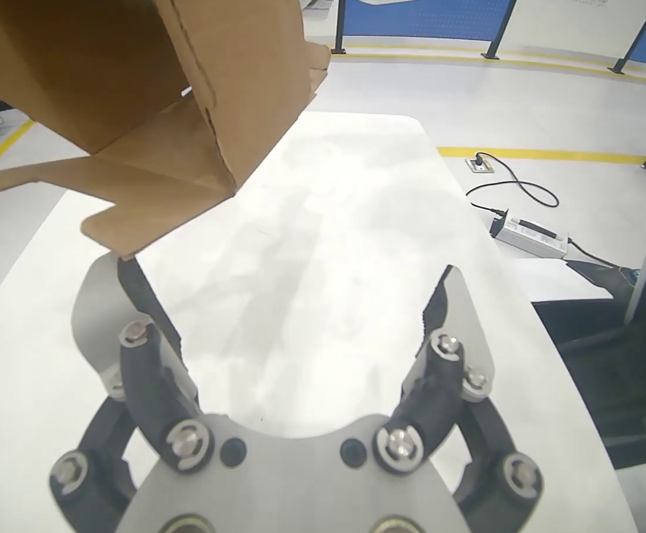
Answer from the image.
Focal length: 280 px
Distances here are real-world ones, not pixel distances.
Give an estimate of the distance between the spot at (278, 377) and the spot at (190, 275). 149 mm
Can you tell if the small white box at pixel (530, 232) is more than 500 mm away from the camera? yes
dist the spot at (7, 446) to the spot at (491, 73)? 3368 mm
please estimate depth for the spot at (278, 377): 248 mm
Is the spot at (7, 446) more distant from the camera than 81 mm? yes
